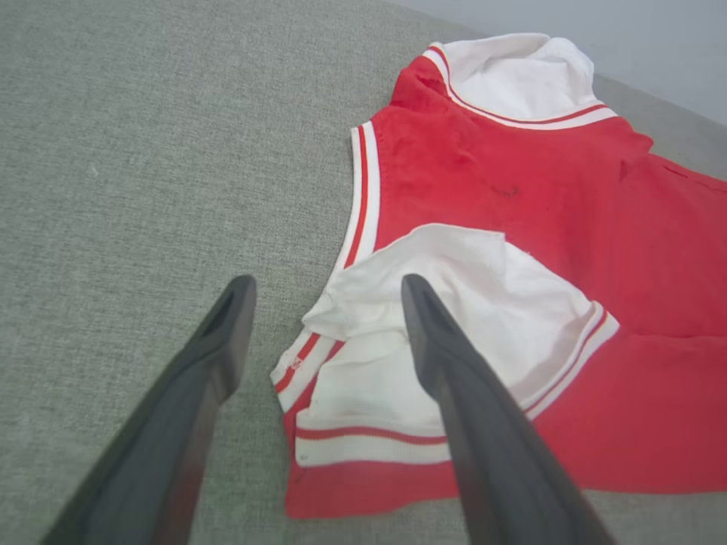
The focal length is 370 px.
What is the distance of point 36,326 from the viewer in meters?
0.140

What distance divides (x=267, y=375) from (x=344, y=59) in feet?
0.750

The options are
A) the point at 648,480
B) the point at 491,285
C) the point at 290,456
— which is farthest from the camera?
the point at 648,480

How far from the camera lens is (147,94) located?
7.91 inches

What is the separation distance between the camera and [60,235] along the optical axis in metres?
0.156

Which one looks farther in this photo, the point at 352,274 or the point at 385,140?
the point at 385,140

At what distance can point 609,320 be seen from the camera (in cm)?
19.0

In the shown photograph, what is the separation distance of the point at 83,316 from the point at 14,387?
0.035 m

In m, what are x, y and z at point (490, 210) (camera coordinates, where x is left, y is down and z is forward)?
(-0.076, -0.037, 0.227)

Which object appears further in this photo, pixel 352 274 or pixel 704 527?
pixel 704 527

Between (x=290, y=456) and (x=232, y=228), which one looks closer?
(x=290, y=456)

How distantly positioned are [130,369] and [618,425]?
0.237 m

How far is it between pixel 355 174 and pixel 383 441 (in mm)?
141

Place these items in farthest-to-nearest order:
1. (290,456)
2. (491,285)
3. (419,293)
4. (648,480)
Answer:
(648,480), (491,285), (290,456), (419,293)

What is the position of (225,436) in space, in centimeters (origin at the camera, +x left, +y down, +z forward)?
(5.5, 6.6, 14.7)

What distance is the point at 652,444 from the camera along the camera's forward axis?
0.203 metres

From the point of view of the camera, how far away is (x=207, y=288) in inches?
6.52

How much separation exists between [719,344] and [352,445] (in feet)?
0.814

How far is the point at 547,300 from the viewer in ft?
0.594

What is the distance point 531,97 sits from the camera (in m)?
0.273

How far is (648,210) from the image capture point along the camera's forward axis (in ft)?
0.920

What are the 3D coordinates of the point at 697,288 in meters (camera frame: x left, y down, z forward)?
(-0.231, 0.011, 0.262)

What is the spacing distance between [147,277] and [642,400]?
26.3 centimetres
